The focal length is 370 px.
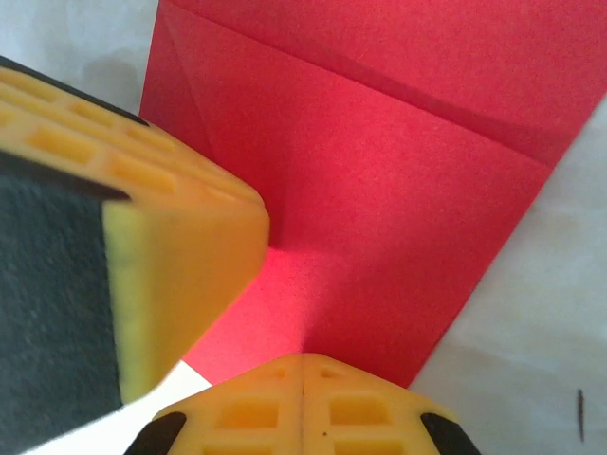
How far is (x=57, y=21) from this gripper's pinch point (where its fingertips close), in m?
0.127

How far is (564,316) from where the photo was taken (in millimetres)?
66

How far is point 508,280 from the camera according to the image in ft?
0.226

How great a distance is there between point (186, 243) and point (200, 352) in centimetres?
6.7

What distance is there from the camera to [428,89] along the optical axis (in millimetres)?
68

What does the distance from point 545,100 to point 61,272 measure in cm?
7.4

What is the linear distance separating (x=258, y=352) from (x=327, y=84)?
0.229ft

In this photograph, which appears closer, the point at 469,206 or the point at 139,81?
the point at 469,206

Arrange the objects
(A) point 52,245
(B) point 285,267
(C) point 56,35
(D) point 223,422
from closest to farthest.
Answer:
(A) point 52,245, (D) point 223,422, (B) point 285,267, (C) point 56,35

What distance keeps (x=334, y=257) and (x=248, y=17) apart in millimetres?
57

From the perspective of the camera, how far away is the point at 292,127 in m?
0.083

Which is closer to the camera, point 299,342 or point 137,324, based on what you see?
point 137,324

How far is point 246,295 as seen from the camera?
0.099 metres

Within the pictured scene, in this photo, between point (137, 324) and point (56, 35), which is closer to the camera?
point (137, 324)

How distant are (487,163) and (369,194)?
23 millimetres

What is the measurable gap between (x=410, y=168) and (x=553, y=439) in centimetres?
5.9

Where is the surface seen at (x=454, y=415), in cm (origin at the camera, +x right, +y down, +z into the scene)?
(3.2, 3.9, 7.9)

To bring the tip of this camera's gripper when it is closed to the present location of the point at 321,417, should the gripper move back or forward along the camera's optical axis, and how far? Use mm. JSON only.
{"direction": "back", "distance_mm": 31}

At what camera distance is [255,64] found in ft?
0.275

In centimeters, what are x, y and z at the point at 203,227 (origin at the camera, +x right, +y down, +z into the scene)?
(-1.6, -0.1, 6.0)

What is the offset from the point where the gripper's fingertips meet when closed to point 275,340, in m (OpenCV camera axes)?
(-0.008, -0.007, 0.004)

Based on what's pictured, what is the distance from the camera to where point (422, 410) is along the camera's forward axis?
63 millimetres

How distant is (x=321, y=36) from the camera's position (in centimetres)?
7.6

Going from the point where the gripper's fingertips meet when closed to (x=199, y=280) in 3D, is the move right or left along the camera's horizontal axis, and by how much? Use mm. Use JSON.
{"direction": "left", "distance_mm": 18}

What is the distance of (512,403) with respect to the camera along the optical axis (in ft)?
0.239

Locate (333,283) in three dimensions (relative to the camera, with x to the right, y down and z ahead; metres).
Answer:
(0.007, 0.012, 0.086)

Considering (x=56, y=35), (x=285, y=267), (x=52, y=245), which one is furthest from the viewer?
(x=56, y=35)
